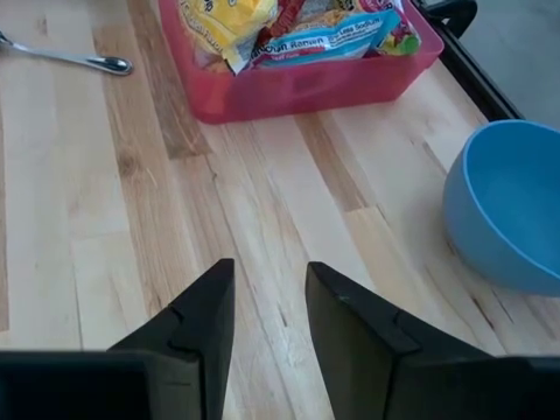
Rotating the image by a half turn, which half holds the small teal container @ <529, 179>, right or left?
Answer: left
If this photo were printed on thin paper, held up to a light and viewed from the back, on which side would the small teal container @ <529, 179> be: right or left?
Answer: left
